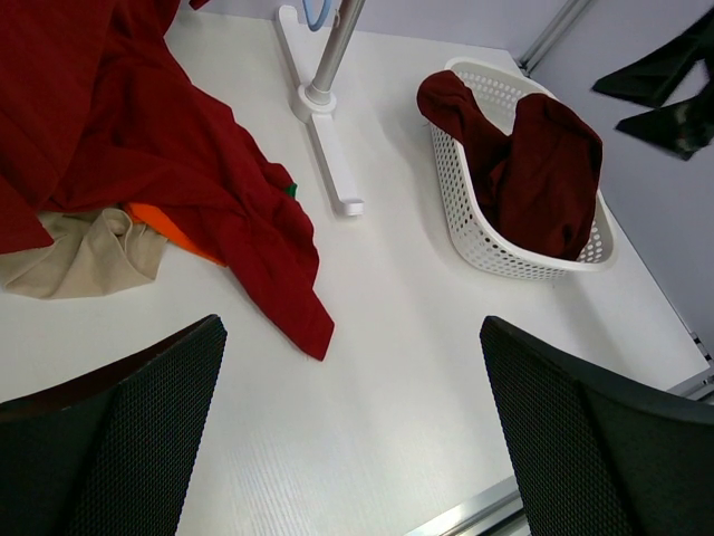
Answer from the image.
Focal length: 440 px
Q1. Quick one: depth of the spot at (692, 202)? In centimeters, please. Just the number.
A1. 73.2

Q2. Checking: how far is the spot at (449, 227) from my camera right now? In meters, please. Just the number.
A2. 0.598

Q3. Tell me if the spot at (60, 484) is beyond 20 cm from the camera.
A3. No

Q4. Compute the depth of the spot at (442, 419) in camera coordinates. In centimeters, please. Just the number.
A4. 46.2

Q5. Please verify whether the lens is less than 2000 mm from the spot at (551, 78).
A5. Yes

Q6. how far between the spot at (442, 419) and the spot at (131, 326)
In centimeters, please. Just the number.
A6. 32.1

